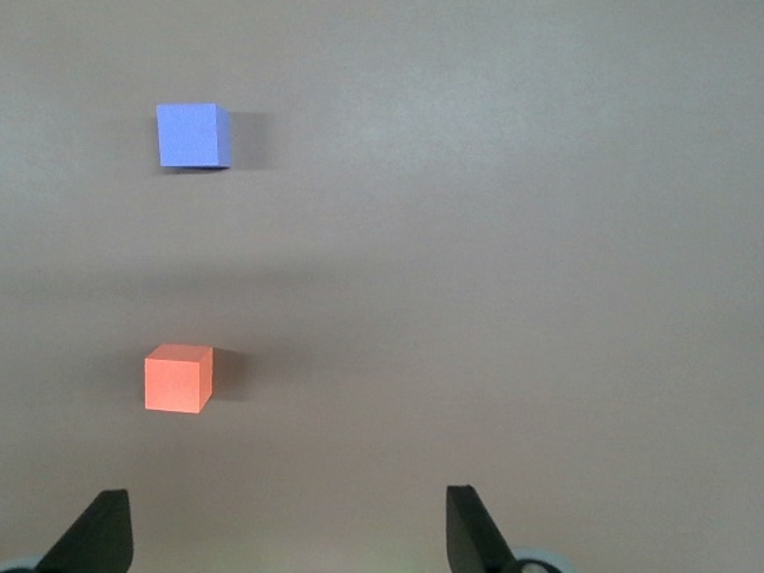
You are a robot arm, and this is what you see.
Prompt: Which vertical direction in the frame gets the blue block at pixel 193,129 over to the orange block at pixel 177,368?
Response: down

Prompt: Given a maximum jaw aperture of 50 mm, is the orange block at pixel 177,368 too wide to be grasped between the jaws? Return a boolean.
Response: True

